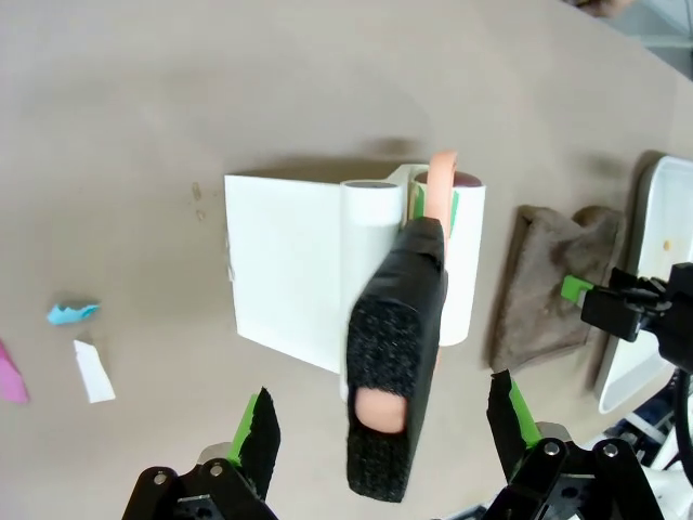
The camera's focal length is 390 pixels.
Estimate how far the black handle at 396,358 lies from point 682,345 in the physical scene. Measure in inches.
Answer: 11.5
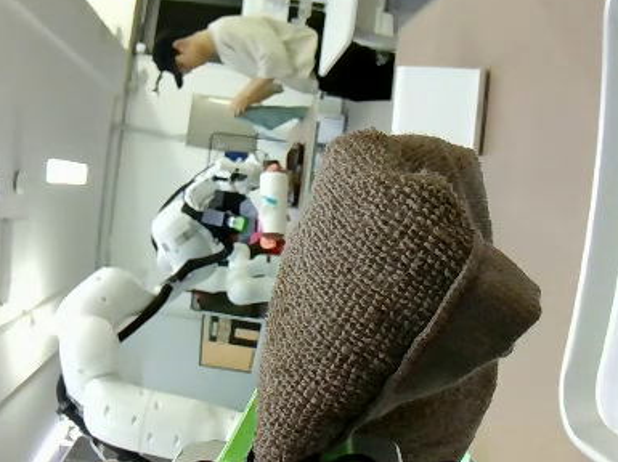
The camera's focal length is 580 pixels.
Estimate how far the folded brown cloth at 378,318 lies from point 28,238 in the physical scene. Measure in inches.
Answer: 162.8
